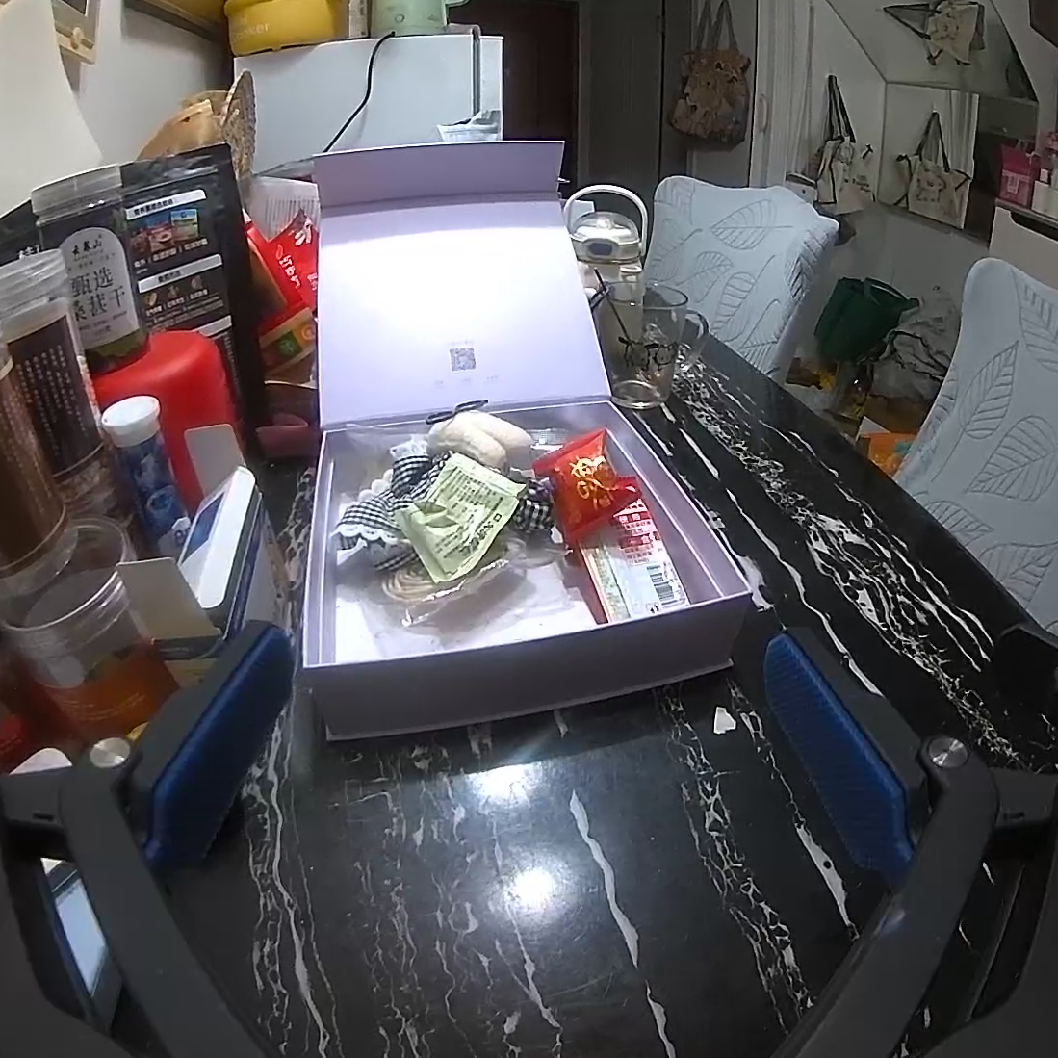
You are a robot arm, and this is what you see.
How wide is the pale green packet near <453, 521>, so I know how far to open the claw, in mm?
50 millimeters
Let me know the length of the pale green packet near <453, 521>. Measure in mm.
70 millimeters
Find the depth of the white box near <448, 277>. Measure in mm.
473 millimeters
